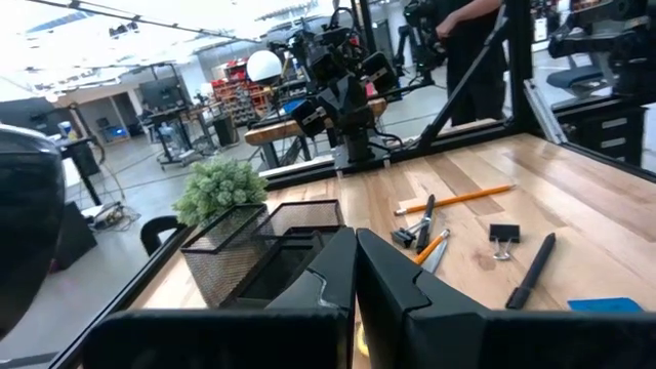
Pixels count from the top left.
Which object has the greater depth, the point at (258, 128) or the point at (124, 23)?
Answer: The point at (124, 23).
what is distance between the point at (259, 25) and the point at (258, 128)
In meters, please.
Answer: 3.36 meters.
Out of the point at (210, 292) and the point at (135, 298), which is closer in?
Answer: The point at (210, 292).
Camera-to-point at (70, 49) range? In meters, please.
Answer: 4.28 meters.
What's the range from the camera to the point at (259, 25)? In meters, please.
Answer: 4.55 meters.
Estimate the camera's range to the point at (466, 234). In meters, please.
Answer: 0.42 meters.
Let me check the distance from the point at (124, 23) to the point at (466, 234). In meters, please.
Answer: 5.30 meters.
